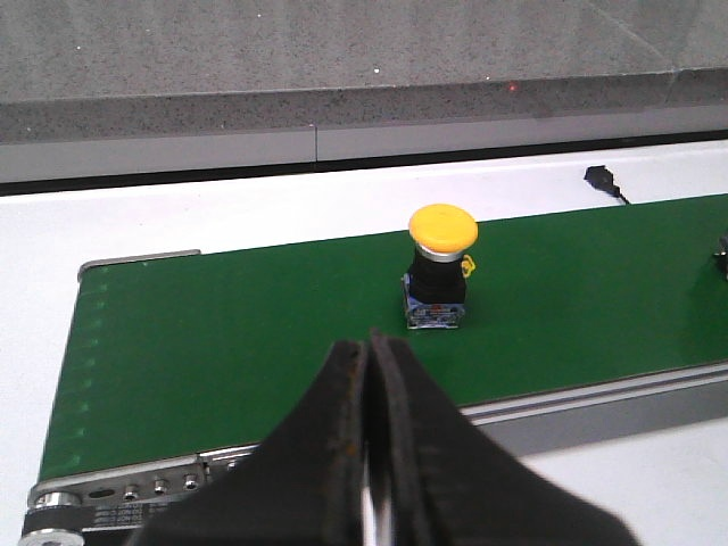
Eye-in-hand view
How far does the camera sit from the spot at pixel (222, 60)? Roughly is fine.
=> 55 centimeters
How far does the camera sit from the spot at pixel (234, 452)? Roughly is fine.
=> 28 centimeters
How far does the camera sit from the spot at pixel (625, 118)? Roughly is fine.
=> 62 centimeters
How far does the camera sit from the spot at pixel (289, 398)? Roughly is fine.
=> 31 centimeters
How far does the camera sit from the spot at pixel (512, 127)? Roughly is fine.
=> 60 centimeters
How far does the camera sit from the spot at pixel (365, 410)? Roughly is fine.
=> 11 centimeters
